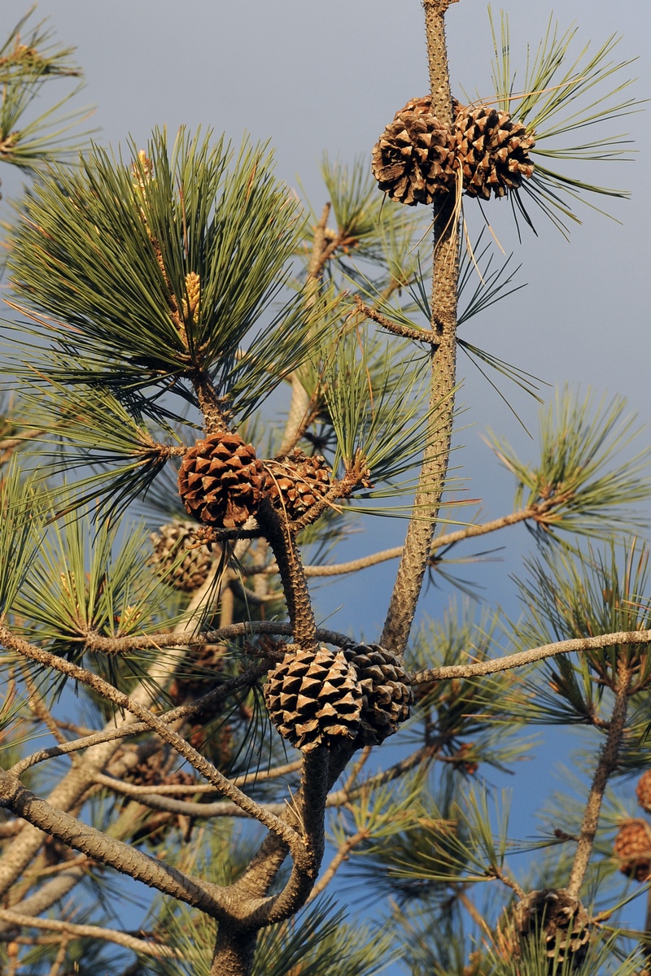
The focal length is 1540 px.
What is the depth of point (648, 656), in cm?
197.7
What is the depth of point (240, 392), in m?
1.540
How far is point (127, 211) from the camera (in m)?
1.432
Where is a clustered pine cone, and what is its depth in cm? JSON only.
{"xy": [452, 150], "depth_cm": 167.3}
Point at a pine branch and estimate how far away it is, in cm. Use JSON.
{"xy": [602, 776], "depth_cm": 200.0}
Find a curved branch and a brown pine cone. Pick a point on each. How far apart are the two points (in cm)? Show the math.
Curved branch: at (203, 638), depth ≈ 161.4 cm
Brown pine cone: at (414, 155), depth ≈ 166.3 cm
Offset in the image plane ≈ 56.4 cm
Depth offset = 166.3 - 161.4 = 4.9 cm
Distance = √(offset in the image plane² + depth offset²) = √(56.4² + 4.9²) = 56.6 cm
